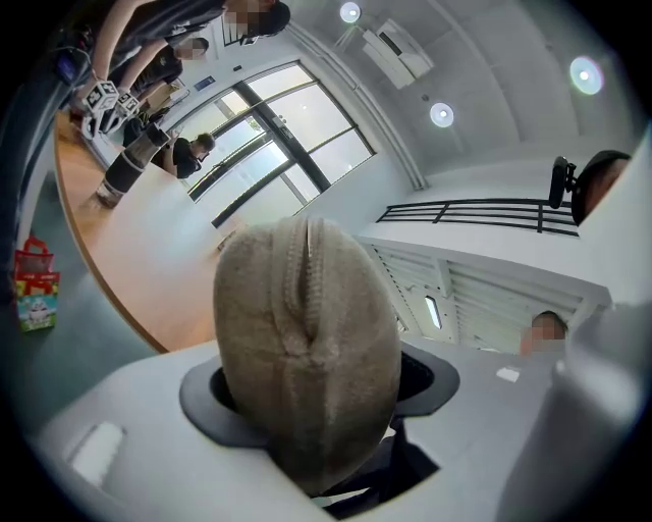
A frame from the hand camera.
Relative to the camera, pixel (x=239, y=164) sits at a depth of 274.1 centimeters.
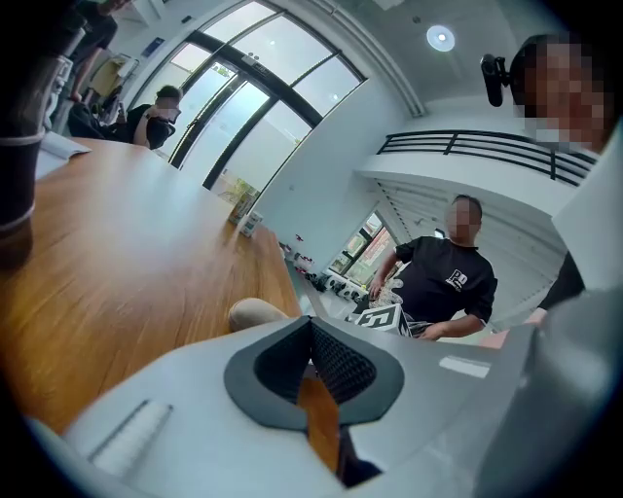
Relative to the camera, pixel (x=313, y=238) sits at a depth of 327.0 centimeters.
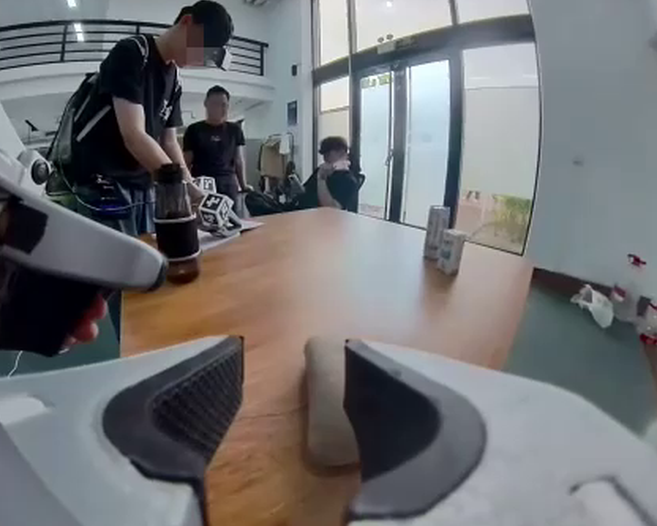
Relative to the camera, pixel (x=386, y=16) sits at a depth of 234.1 centimeters.
